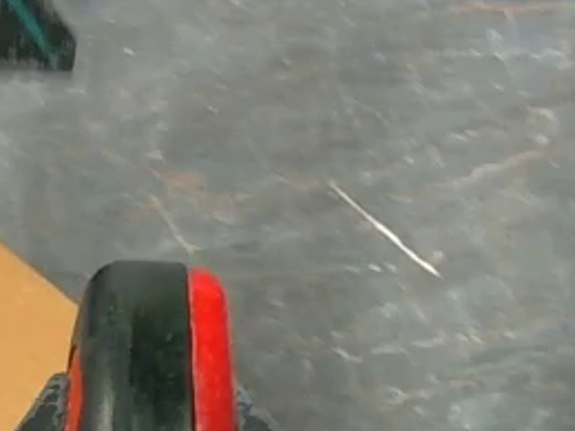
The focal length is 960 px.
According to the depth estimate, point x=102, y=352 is 9 cm from the camera.
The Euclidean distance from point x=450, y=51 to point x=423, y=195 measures 8 cm.
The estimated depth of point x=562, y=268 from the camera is 45 cm.
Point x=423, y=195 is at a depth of 47 cm.
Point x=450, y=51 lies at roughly 51 cm from the camera.
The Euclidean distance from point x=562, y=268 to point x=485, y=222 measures 4 cm.
